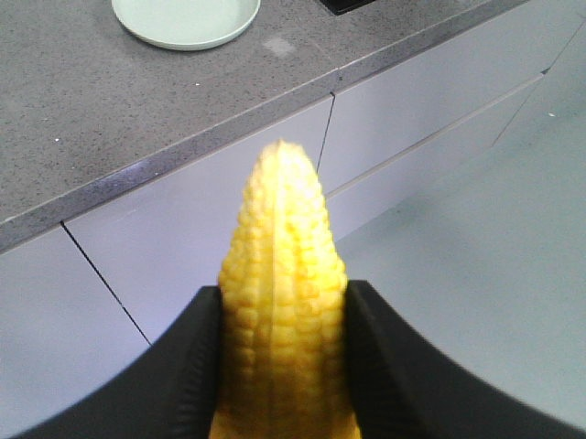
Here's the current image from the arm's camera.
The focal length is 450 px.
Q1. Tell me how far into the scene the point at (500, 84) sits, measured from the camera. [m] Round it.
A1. Depth: 1.06 meters.

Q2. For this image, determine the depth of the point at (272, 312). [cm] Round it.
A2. That's 10 centimeters.

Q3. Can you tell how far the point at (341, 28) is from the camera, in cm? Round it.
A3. Looks like 64 centimeters.

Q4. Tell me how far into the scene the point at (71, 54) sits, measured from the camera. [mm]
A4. Roughly 582 millimeters from the viewpoint.

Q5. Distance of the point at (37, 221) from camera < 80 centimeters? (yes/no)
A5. Yes

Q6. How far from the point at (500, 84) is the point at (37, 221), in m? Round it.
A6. ~1.00 meters

